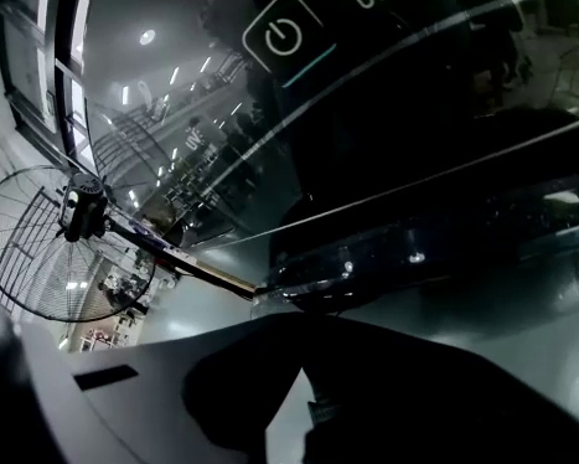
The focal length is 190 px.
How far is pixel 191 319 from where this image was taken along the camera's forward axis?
6.028ft

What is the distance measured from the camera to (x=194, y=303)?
1967mm

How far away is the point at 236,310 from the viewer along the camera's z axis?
1.354 meters

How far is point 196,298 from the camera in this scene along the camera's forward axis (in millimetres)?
1975

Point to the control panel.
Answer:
[310, 20]

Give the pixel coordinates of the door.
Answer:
[459,236]
